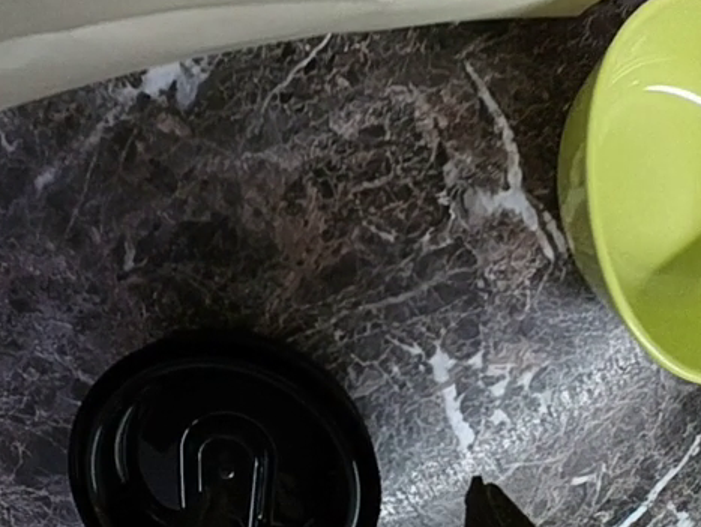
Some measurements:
**Question:** What's the length of the vector from the point at 611,56 to the point at 18,83? (Unit: centimetres) Just the number.
**Answer:** 16.0

**Question:** Along the viewing direction, how far away is the point at 461,521? (Unit: centimetres) Just the number.
**Answer:** 17.2

**Question:** Estimate the distance between the camera and the point at 18,83. (Unit: centimetres) Just the number.
**Answer:** 12.2

